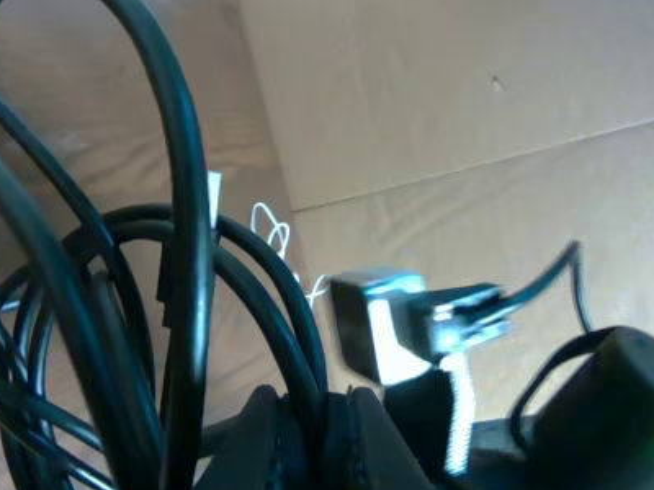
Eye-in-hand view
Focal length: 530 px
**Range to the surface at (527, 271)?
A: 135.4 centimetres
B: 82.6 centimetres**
B

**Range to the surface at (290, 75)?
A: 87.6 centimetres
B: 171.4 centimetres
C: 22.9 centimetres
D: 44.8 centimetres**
A

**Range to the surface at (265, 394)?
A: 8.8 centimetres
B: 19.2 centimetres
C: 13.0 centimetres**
A

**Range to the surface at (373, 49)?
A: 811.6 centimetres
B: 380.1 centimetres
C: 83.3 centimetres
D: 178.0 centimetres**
C

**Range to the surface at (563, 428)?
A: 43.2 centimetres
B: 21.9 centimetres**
B

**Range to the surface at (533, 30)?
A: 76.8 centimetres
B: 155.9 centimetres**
A

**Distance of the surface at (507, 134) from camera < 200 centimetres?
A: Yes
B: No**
A

